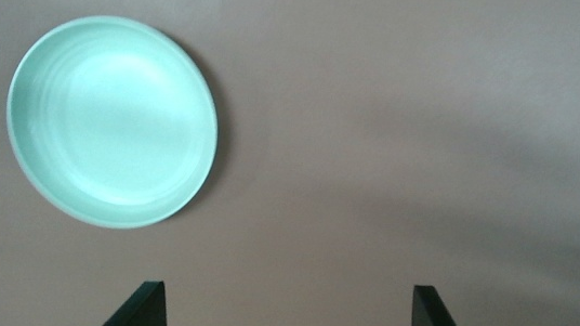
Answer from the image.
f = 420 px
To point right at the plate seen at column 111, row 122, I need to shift 192 millimeters left and 67 millimeters up.
